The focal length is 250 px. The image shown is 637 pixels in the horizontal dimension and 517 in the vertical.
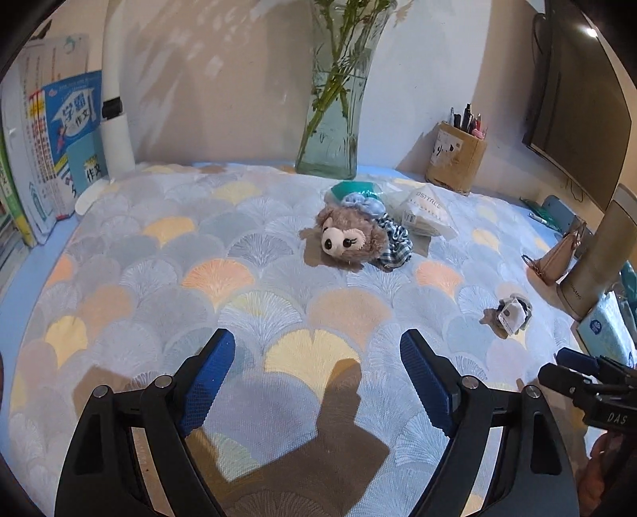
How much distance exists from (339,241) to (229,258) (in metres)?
0.090

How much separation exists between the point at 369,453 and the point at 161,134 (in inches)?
18.48

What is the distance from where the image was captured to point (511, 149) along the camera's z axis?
396 millimetres

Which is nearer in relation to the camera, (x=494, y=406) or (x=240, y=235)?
(x=494, y=406)

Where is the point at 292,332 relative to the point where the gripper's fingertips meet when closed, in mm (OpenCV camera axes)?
(-14, 8, 22)

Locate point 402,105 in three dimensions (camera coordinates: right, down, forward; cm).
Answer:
(14.9, -27.3, 33.5)

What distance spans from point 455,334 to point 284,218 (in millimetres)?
190

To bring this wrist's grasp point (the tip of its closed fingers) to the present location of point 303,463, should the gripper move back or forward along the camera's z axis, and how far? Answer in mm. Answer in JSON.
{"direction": "back", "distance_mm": 37}

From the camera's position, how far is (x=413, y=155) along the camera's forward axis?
40.6 cm

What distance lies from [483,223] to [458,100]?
0.248 m

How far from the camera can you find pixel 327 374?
13.4 cm

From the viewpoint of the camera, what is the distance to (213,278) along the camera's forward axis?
6.88 inches

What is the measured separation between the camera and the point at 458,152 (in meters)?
0.326

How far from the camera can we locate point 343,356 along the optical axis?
14.3cm

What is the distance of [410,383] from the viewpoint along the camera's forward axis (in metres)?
0.133

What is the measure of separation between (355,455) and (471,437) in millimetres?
79

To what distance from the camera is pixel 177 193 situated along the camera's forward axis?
25.1cm

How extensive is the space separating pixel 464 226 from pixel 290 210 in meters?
0.233

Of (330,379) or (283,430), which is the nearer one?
(283,430)

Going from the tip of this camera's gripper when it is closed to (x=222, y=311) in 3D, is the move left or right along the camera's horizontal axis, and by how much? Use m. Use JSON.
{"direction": "left", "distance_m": 0.063}

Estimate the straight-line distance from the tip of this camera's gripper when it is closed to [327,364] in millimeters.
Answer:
27

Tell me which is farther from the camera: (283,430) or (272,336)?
(272,336)

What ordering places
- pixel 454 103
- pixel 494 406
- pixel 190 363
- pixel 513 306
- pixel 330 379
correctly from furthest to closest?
pixel 454 103 → pixel 513 306 → pixel 330 379 → pixel 190 363 → pixel 494 406

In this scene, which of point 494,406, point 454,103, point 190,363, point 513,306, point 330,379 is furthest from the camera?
point 454,103

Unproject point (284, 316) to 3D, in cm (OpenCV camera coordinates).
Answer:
(-2.0, 3.4, 15.9)

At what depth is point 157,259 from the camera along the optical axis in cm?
17.8

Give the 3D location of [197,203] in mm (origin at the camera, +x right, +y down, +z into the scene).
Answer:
(-131, -69, 243)
